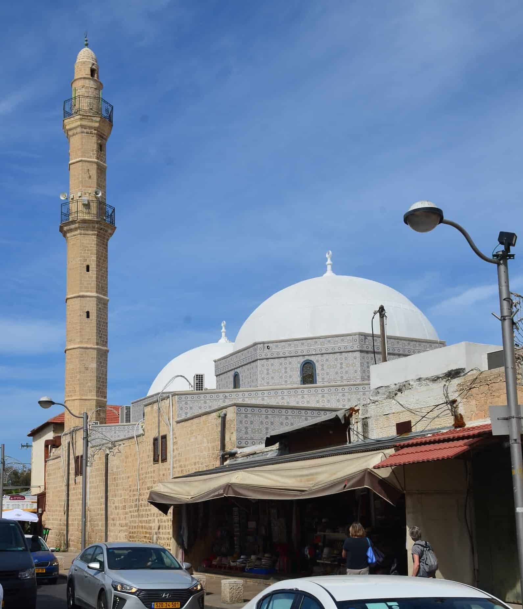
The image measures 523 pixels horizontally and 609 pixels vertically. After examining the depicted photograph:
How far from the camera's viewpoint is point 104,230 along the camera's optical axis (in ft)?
113

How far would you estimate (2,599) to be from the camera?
27.2 ft

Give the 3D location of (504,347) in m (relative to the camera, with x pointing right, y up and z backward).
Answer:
(2.49, -0.44, -7.90)

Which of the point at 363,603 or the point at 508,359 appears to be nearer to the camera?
the point at 363,603

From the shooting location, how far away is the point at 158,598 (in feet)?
30.7

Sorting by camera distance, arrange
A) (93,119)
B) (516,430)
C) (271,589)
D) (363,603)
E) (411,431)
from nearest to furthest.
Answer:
(363,603)
(271,589)
(516,430)
(411,431)
(93,119)

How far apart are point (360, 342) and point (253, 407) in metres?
7.91

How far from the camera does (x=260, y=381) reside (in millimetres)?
27719

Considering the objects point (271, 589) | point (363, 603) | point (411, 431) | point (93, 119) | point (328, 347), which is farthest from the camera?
point (93, 119)

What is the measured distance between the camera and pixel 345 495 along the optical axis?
1422 cm

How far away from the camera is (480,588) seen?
10.6 metres

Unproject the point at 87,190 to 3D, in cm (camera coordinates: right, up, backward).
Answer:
(-782, 516, -3478)

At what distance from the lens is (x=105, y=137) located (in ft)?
118

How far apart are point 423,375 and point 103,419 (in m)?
20.8

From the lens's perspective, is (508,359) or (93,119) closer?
(508,359)

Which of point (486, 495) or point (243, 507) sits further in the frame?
point (243, 507)

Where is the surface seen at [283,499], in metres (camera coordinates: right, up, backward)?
(0.39, -3.42, -13.52)

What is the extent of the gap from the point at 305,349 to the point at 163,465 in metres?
7.41

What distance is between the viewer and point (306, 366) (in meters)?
27.7

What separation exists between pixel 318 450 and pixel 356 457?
358cm

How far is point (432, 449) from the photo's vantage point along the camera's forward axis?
999cm

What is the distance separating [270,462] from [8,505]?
98.5ft

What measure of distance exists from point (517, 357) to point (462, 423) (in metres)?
1.52
